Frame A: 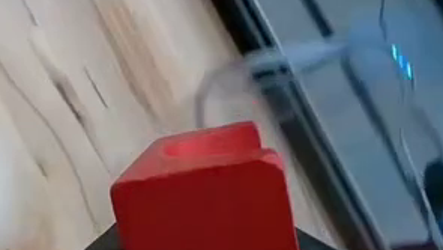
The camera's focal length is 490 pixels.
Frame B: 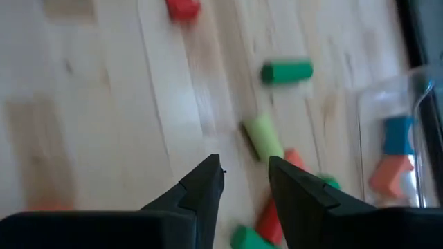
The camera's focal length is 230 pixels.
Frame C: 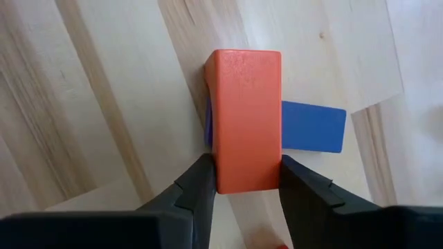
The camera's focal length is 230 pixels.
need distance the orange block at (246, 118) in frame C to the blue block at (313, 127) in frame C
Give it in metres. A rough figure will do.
0.04 m
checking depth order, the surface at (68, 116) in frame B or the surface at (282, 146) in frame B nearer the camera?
the surface at (68, 116) in frame B
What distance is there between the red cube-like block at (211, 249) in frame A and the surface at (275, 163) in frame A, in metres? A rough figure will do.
0.02 m
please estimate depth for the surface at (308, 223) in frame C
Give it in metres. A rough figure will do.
0.07 m
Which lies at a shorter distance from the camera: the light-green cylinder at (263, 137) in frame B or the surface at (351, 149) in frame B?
the light-green cylinder at (263, 137) in frame B
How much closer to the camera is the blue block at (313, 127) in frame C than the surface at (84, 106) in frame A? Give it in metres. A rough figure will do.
0.18 m
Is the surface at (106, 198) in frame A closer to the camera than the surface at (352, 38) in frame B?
yes
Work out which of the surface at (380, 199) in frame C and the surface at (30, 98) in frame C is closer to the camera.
the surface at (30, 98) in frame C
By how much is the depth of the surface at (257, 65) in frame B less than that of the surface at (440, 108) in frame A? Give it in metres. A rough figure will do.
1.96 m
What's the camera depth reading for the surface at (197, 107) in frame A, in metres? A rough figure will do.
0.35 m
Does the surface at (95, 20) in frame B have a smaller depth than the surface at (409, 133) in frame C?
no
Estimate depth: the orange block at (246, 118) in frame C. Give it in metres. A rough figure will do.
0.09 m
